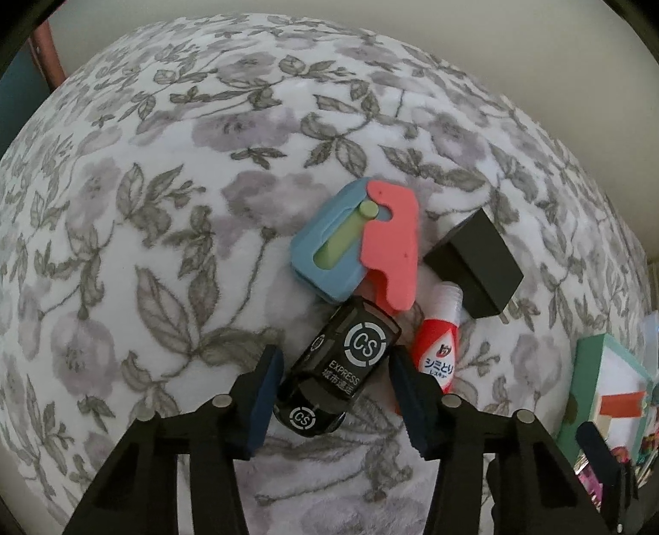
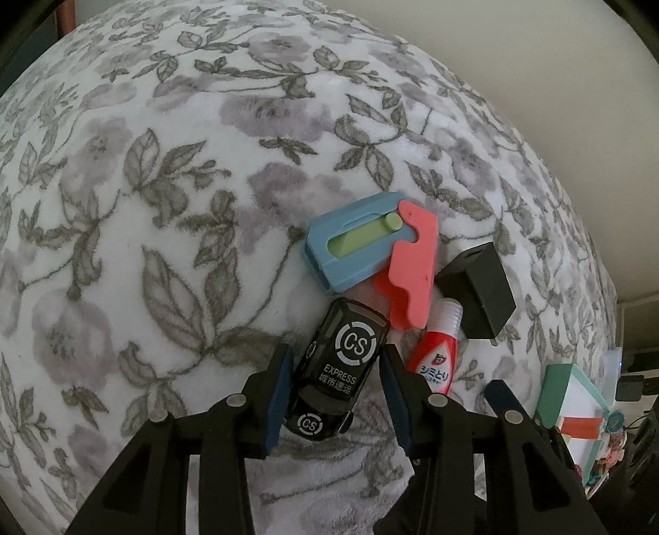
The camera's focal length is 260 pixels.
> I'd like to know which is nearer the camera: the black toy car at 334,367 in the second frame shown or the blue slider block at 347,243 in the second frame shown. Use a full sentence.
Comparing the black toy car at 334,367 in the second frame shown and the blue slider block at 347,243 in the second frame shown, the smaller distance from the camera belongs to the black toy car.
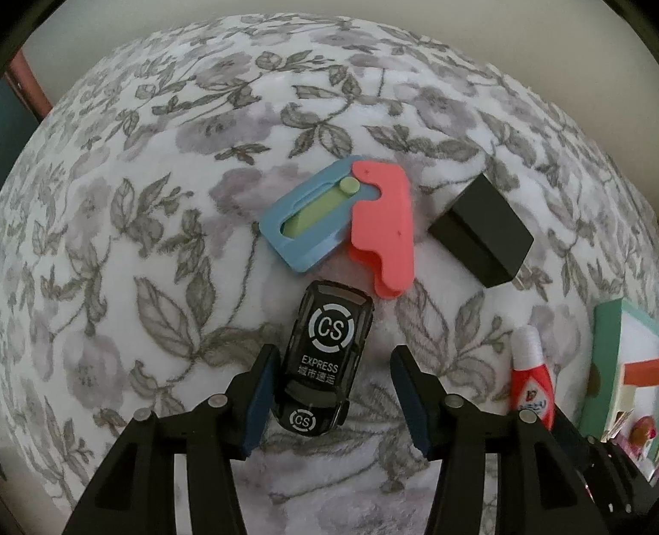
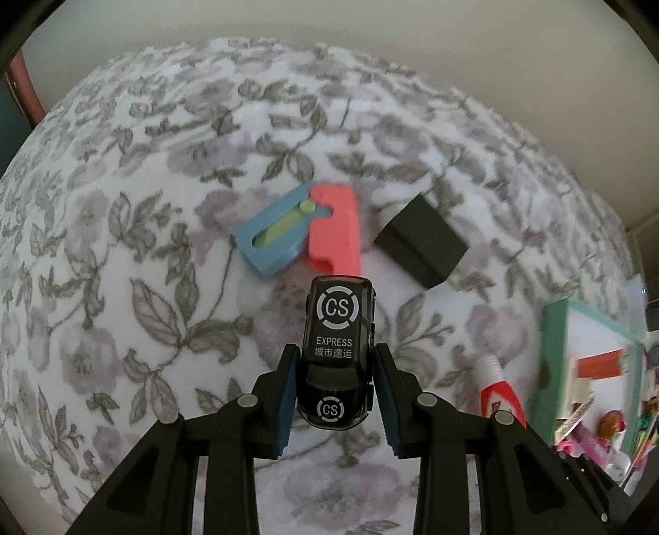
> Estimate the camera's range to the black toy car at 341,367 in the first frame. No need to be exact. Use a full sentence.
The black toy car at 341,367 in the first frame appears at a camera distance of 10 centimetres.
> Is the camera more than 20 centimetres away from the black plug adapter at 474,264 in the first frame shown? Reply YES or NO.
NO
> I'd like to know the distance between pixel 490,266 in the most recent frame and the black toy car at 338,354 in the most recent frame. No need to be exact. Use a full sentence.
The direct distance between pixel 490,266 in the most recent frame and the black toy car at 338,354 in the most recent frame works out to 15 centimetres.
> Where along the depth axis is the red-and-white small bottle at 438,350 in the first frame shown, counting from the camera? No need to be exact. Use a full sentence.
Along the camera's viewing axis, the red-and-white small bottle at 438,350 in the first frame shown is 11 centimetres out.
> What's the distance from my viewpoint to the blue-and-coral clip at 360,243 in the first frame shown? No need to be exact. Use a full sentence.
The range from the camera to the blue-and-coral clip at 360,243 in the first frame shown is 12 centimetres.
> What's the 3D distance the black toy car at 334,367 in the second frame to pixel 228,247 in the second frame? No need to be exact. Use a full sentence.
A string stretched from the black toy car at 334,367 in the second frame to pixel 228,247 in the second frame would measure 8 centimetres.
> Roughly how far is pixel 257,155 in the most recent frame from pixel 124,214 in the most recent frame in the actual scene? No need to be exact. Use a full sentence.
The direct distance between pixel 257,155 in the most recent frame and pixel 124,214 in the most recent frame works out to 12 centimetres.
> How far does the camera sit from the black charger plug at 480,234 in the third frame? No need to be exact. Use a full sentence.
The black charger plug at 480,234 in the third frame has a depth from the camera of 11 centimetres.
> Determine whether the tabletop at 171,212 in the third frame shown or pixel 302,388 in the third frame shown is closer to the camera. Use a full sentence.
Comparing the tabletop at 171,212 in the third frame shown with pixel 302,388 in the third frame shown, the nearer to the camera is pixel 302,388 in the third frame shown.
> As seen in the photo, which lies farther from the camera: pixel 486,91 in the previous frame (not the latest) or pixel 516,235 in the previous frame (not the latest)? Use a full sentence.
Of pixel 486,91 in the previous frame (not the latest) and pixel 516,235 in the previous frame (not the latest), the camera is farther from pixel 486,91 in the previous frame (not the latest).
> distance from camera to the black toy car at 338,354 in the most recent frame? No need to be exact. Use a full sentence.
As far as I can tell, the black toy car at 338,354 in the most recent frame is 10 centimetres from the camera.
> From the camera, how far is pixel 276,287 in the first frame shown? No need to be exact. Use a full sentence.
Measured from the camera, pixel 276,287 in the first frame shown is 13 centimetres away.
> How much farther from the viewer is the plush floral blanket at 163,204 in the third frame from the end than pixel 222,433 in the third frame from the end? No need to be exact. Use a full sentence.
Along the optical axis, the plush floral blanket at 163,204 in the third frame from the end is offset behind pixel 222,433 in the third frame from the end by 6 centimetres.
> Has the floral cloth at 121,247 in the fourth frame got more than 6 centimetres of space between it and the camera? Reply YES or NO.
YES
